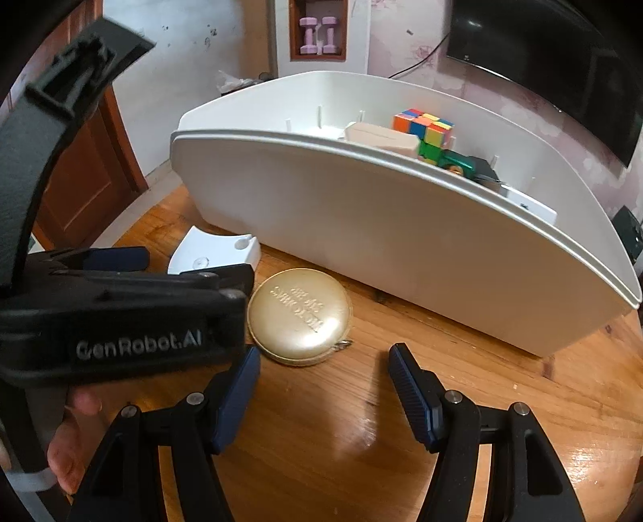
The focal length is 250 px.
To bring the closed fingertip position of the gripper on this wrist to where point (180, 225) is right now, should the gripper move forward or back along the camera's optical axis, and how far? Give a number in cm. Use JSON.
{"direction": "forward", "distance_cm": 5.0}

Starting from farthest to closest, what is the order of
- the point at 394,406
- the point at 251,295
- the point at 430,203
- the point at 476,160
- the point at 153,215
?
the point at 476,160, the point at 153,215, the point at 251,295, the point at 394,406, the point at 430,203

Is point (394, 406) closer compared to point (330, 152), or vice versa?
point (330, 152)

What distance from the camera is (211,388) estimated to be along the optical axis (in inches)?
3.11

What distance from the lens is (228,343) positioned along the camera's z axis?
61mm

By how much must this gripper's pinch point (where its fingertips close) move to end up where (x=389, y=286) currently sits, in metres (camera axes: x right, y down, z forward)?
(0.034, -0.035, 0.003)

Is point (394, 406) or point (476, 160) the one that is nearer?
point (394, 406)

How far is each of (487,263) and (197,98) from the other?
2.286 meters

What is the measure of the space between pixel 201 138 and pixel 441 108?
255mm

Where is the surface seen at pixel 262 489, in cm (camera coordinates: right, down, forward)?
(-2.9, 9.4, 8.2)

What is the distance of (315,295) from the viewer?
123 mm

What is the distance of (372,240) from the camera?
0.110m

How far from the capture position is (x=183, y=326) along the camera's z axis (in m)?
0.053

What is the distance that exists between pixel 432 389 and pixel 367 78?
312mm

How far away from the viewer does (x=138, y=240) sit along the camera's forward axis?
0.171 m

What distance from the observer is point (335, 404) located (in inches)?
4.26

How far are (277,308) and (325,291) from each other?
25 mm

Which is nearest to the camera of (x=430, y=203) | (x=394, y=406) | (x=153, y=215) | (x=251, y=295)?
(x=430, y=203)

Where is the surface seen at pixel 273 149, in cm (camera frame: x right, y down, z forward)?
(-2.1, -5.5, 8.9)

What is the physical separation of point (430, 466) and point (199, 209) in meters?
0.214

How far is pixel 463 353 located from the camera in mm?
121

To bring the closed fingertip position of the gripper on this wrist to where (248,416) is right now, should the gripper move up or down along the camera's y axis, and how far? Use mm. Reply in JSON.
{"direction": "down", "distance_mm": 27}

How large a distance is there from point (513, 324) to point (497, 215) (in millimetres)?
72

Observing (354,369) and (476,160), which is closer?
(354,369)

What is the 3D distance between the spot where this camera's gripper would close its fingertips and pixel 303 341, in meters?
0.023

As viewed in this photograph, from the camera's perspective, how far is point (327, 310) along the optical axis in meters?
0.119

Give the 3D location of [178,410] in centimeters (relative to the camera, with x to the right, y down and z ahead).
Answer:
(-4.9, 4.2, 6.4)
